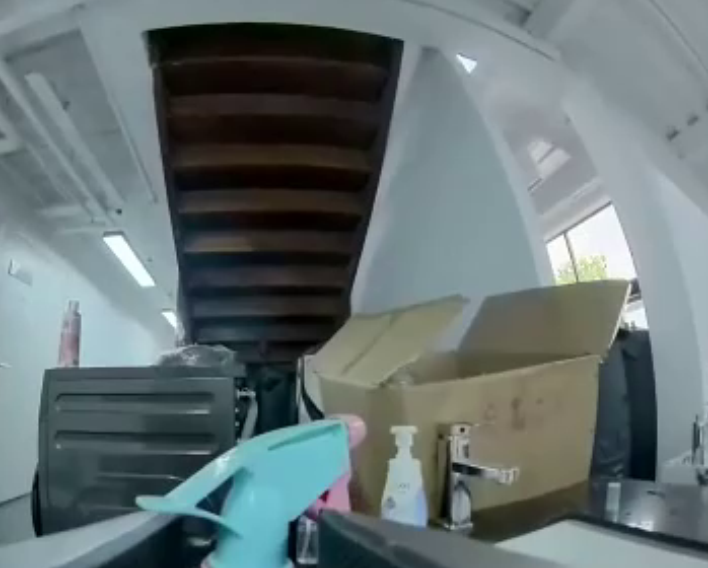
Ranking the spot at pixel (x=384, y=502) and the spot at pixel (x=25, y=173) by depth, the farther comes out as the spot at pixel (x=25, y=173).
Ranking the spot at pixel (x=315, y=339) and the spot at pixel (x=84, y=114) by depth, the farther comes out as the spot at pixel (x=315, y=339).
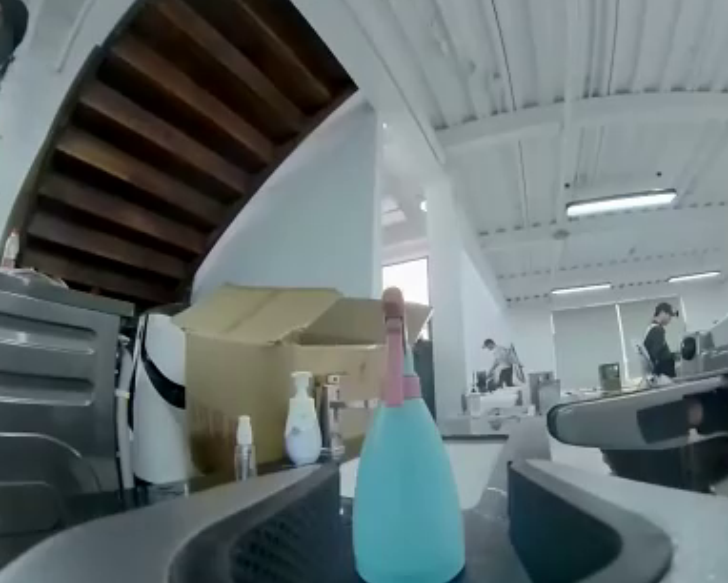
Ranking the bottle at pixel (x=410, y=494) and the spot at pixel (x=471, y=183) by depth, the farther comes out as the spot at pixel (x=471, y=183).
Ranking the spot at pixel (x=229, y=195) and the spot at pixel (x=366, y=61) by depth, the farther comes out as the spot at pixel (x=229, y=195).
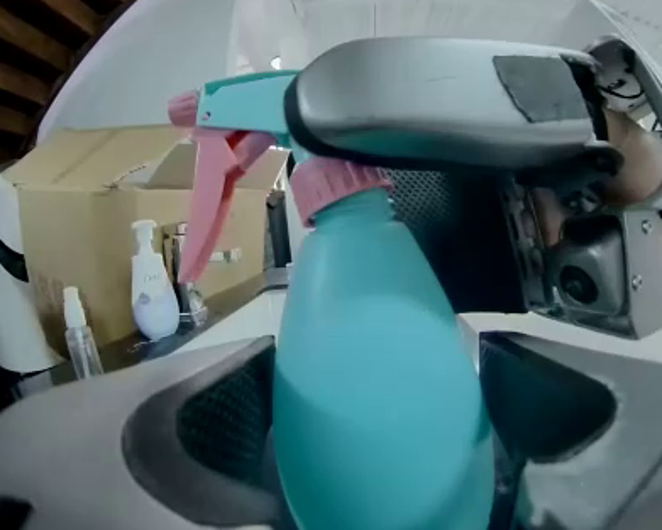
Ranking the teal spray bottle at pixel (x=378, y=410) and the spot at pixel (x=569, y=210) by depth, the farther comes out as the spot at pixel (x=569, y=210).
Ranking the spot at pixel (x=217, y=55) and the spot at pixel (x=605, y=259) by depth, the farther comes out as the spot at pixel (x=217, y=55).
